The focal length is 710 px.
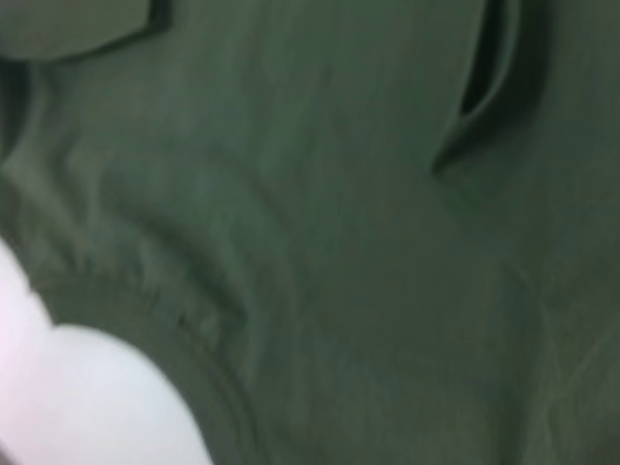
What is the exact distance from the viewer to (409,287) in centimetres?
24.7

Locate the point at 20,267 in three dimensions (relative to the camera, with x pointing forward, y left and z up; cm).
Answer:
(40.5, 16.1, -1.9)

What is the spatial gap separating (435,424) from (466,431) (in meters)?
0.011

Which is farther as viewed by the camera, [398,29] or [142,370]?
[142,370]

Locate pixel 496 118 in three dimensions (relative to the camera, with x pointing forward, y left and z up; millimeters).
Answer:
(229, -60, 37)

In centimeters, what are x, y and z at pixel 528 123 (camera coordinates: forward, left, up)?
(22.5, -6.9, 3.4)

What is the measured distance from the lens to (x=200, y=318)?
0.310m

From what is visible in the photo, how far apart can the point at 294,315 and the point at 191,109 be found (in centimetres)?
11.3

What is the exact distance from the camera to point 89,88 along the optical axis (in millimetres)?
377

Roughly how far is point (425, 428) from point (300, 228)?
0.297 ft

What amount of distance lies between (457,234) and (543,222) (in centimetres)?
2.9

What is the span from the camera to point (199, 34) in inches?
13.05

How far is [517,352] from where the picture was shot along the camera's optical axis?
22.0cm

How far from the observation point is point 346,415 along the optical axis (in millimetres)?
258

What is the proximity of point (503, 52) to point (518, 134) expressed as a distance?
1.03 inches

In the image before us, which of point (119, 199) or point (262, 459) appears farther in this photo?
point (119, 199)

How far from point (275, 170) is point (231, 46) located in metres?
0.065

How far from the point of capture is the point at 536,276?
0.717 feet

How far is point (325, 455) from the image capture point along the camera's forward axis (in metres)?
0.263

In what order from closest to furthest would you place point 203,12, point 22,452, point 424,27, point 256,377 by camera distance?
1. point 424,27
2. point 256,377
3. point 203,12
4. point 22,452

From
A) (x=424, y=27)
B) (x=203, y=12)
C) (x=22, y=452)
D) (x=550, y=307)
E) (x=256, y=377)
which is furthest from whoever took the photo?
(x=22, y=452)

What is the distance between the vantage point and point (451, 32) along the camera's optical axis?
0.247 m

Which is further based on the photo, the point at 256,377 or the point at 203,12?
the point at 203,12
